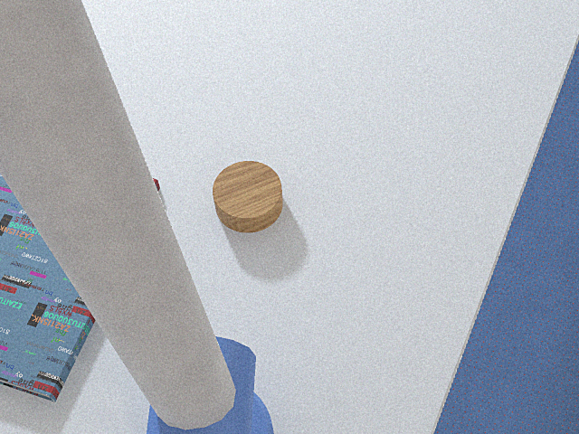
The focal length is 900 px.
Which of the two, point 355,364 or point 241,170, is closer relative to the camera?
point 355,364

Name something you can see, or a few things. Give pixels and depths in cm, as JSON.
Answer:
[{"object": "cylinder", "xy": [248, 196], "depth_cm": 79.7}]

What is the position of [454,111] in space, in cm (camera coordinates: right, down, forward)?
(16.0, -10.2, 87.1)

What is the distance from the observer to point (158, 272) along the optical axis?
41.9 cm

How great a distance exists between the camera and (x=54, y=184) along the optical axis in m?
0.34

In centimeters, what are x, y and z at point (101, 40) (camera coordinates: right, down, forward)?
(-19.7, -18.5, 93.6)

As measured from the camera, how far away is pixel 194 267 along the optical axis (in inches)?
31.11

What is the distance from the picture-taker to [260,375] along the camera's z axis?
0.73m

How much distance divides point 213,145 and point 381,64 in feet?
0.63

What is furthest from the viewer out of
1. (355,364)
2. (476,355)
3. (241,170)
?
(476,355)

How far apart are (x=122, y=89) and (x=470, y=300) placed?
0.40 m

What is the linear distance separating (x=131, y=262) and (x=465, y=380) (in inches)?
53.53

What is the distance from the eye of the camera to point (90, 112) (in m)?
0.32

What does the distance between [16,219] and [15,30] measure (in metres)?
0.56

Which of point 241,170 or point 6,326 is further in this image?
point 241,170

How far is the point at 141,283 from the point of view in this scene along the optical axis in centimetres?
41.5

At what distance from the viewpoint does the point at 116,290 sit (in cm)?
41.2

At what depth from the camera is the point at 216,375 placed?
0.54 meters
